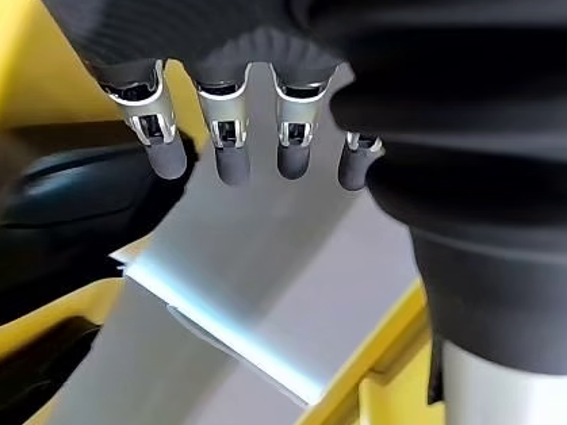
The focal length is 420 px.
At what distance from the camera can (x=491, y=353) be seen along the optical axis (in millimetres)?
69

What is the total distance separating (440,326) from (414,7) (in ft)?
0.17

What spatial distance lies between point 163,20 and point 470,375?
83 millimetres

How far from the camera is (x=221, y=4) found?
0.07 metres

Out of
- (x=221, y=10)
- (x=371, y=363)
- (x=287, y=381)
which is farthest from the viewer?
(x=287, y=381)

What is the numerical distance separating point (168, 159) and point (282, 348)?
877mm

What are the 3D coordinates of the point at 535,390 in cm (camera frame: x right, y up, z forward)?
(4.0, -2.8, 6.7)

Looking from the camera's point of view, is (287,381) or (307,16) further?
(287,381)

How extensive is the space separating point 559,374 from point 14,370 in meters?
0.52

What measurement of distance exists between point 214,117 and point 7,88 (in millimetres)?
162

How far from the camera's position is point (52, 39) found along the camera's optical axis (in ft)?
0.87

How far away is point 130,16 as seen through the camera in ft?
0.26

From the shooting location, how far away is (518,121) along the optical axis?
0.05 meters

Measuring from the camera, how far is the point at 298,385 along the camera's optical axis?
0.98 m

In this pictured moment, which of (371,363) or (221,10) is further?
(371,363)

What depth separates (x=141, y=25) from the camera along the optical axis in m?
0.08

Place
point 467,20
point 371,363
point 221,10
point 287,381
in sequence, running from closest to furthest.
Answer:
point 467,20, point 221,10, point 371,363, point 287,381

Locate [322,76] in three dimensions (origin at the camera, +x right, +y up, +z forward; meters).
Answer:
(0.012, 0.043, 0.143)

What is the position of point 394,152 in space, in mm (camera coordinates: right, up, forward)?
(17, 9, 70)

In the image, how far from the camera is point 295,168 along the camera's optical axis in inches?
8.18

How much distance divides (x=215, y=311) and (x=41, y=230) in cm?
67.2

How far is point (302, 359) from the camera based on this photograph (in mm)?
980

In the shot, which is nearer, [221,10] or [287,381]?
[221,10]
